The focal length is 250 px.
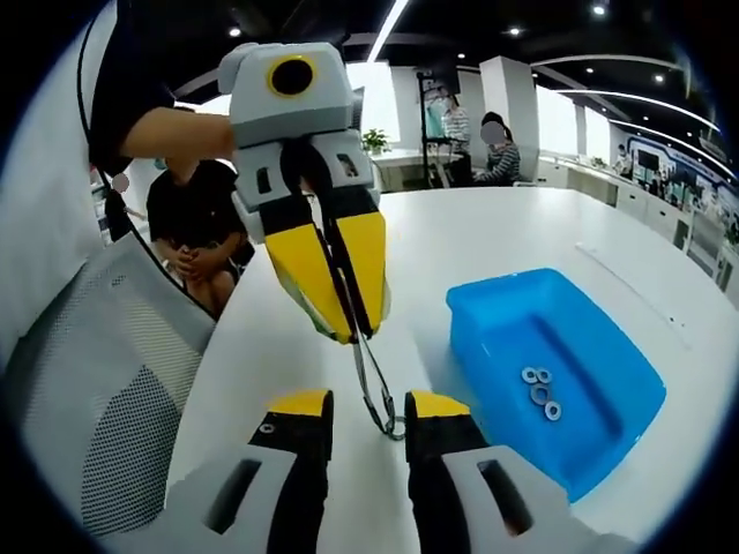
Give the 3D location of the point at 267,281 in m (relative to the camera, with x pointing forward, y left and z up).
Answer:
(0.326, 0.147, 0.001)

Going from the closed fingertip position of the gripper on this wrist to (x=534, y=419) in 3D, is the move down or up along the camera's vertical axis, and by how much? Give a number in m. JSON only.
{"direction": "down", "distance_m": 0.034}

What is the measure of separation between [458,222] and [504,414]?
15.43 inches

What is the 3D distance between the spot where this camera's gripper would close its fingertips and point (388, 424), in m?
0.037

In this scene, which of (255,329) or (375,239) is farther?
(255,329)

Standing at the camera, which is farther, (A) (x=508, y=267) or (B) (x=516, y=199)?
(B) (x=516, y=199)

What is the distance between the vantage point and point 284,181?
0.108 meters

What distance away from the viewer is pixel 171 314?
206 mm

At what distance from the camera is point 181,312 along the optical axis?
0.218m

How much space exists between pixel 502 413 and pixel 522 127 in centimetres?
444.6

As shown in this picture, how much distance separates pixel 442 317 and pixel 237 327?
0.223 meters

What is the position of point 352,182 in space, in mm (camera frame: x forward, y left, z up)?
(112, 9, 48)

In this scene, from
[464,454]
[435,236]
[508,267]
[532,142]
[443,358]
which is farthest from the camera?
[532,142]

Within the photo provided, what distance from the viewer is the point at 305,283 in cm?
8.2

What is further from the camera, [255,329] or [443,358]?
[255,329]

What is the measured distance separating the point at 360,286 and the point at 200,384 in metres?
0.206

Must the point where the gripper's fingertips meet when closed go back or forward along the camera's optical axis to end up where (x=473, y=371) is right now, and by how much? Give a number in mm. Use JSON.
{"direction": "forward", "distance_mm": 25}

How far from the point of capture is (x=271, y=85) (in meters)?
0.093

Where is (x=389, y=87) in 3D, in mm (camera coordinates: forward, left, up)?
(3200, -325, 3343)

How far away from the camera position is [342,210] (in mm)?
100

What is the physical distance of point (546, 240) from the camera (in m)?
0.345

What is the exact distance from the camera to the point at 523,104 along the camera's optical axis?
8.474 ft

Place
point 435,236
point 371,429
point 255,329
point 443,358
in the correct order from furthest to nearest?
1. point 435,236
2. point 255,329
3. point 443,358
4. point 371,429

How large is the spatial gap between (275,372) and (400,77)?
4.692m

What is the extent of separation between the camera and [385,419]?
5.81 inches

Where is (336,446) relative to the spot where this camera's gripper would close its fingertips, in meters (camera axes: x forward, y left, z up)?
(0.007, 0.026, -0.046)

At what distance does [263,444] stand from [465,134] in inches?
92.63
